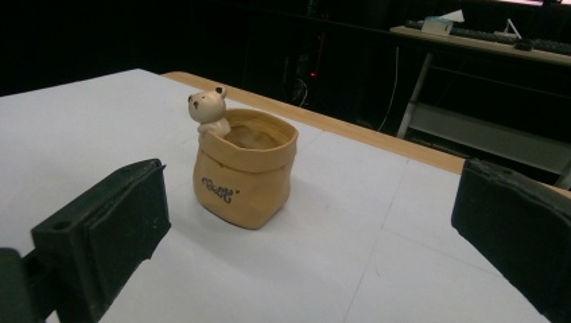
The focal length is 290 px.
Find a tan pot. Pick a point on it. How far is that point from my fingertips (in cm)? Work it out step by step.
Where the fingertips would meet: at (308, 178), depth ≈ 11.2 cm
Tan pot: at (244, 167), depth ≈ 21.0 cm
Forward = object depth − fingertip depth = 21.0 − 11.2 = 9.8 cm
Right of the fingertips ≈ -3.8 cm
Down from the fingertips ≈ -0.2 cm
Straight-line distance = √(forward² + right² + down²) = √(9.8² + (-3.8)² + (-0.2)²) = 10.5 cm
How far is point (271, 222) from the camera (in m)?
0.254
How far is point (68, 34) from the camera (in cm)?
104.9
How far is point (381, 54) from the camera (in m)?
1.579
